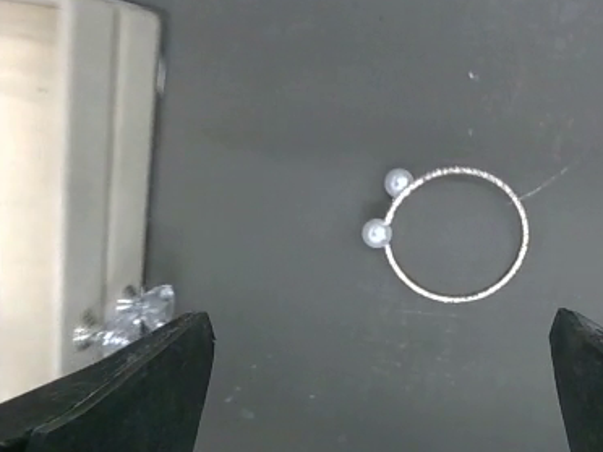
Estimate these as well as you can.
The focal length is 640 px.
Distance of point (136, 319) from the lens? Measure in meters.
Its depth is about 0.250 meters.
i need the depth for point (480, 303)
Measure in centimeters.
About 25.6 centimeters.
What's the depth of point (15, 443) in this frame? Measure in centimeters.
Roughly 7.9 centimeters.
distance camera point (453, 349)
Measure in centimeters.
The depth is 26.2 centimeters.
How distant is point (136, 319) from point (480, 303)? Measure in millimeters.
That's roughly 137 millimeters.
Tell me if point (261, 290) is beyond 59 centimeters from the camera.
No
